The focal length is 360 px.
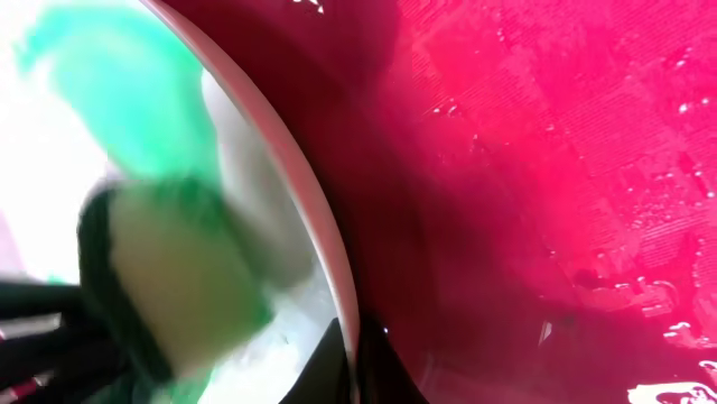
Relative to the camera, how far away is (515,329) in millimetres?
78

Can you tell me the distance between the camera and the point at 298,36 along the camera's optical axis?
0.250 feet

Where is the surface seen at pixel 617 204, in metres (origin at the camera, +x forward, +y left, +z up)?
(0.063, -0.046, -0.001)

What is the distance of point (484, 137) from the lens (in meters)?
0.068

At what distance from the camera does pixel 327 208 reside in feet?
0.282

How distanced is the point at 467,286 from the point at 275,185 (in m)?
0.050

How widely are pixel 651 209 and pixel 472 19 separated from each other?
0.044m

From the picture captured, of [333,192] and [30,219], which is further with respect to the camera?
[30,219]

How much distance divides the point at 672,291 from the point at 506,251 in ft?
0.091

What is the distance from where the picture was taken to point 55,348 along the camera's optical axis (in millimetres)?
80

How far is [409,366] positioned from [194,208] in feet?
0.230

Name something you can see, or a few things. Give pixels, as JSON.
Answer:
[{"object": "sponge", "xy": [169, 282]}]

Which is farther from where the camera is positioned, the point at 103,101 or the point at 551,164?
the point at 103,101

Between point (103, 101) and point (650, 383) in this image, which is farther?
point (103, 101)

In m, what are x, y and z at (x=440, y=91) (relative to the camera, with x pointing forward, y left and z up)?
(0.068, -0.016, 0.021)

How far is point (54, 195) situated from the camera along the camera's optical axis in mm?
132

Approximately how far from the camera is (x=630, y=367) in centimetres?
7.1

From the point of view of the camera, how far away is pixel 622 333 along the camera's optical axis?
7.0cm
